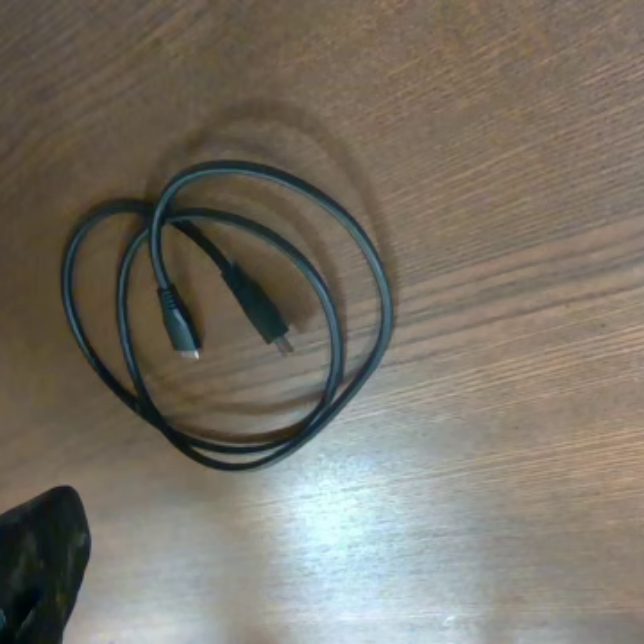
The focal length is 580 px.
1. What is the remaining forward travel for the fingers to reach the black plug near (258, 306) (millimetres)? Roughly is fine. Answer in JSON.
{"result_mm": 190}
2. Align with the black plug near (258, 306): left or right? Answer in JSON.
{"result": "left"}
